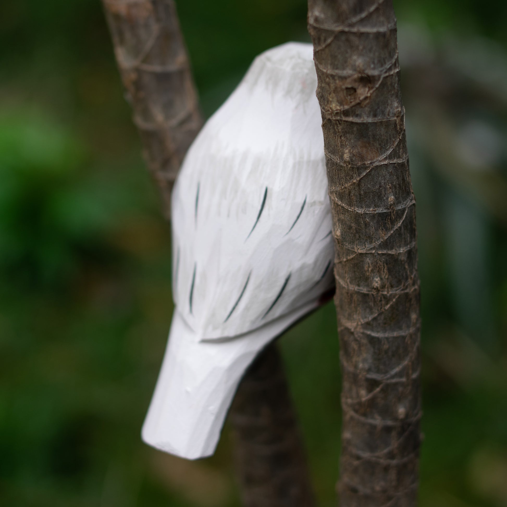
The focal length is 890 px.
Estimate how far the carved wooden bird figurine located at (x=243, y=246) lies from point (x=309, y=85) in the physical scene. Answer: Best guess: 44 millimeters.
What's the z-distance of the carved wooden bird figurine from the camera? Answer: About 226 millimeters from the camera.
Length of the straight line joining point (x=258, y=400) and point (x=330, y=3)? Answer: The distance is about 149 millimeters.
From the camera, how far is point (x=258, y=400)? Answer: Somewhere near 298 millimeters.
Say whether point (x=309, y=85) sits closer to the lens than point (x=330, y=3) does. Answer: No
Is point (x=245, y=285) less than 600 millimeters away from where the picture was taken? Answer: Yes
